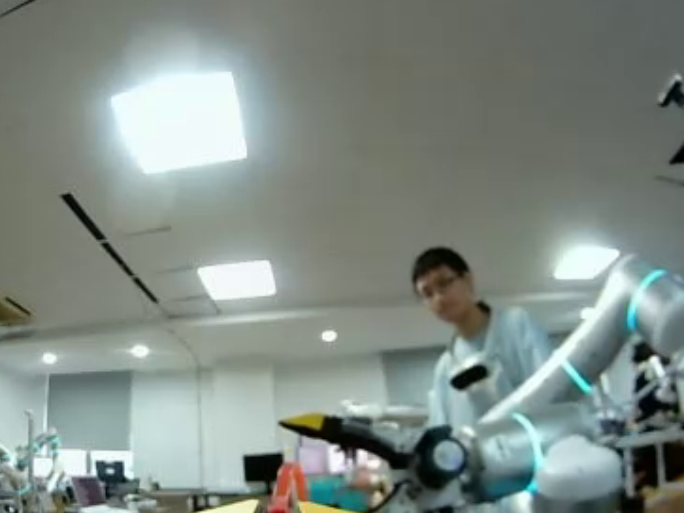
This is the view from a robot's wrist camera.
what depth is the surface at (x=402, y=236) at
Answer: approximately 3.16 meters
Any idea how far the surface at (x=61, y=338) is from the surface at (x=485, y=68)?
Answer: approximately 4.58 meters
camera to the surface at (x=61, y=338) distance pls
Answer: approximately 3.57 meters
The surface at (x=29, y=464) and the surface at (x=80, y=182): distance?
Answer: approximately 2.05 meters
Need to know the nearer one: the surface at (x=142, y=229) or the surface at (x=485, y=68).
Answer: the surface at (x=485, y=68)
